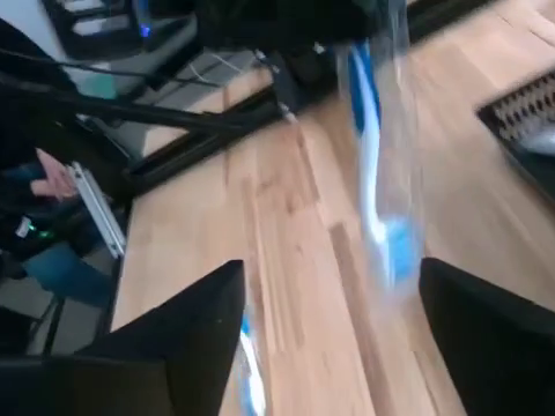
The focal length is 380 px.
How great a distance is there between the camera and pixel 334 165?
44.9cm

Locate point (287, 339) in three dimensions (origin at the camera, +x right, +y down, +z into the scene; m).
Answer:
(0.010, 0.124, 0.356)

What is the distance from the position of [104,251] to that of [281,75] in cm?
40.5

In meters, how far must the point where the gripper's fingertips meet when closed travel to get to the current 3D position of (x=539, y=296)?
0.24

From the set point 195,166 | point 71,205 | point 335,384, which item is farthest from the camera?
point 71,205

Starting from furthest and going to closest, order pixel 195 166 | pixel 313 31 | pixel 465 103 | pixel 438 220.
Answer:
pixel 195 166, pixel 465 103, pixel 438 220, pixel 313 31

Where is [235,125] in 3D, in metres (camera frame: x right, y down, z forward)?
(-0.062, -0.125, 0.571)

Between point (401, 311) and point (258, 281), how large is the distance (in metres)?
0.16

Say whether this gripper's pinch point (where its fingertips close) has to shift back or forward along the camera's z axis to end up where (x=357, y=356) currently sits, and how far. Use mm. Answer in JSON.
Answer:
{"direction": "forward", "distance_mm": 204}

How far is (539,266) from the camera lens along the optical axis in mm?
274

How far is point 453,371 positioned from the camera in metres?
0.09

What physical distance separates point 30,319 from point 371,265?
96.60 inches

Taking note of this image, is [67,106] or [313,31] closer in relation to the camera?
[313,31]

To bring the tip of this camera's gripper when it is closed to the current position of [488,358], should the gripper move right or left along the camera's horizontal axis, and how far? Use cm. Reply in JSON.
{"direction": "right", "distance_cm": 2.4}

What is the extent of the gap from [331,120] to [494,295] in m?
0.44

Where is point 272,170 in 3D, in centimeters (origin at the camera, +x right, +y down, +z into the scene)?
(-0.6, -5.0, 50.4)

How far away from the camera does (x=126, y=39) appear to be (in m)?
0.17

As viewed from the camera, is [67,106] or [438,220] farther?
[67,106]

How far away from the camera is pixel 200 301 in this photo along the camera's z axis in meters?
0.08

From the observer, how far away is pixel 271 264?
0.42 metres

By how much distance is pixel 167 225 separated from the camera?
1.835 ft

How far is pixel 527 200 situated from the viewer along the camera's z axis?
306 mm

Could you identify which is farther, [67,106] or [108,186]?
[108,186]

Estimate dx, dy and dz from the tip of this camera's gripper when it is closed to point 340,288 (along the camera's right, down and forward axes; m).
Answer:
(0.043, 0.058, 0.247)

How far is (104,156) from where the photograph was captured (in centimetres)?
60.5

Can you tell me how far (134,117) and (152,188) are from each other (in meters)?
0.14

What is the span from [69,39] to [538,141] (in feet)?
1.13
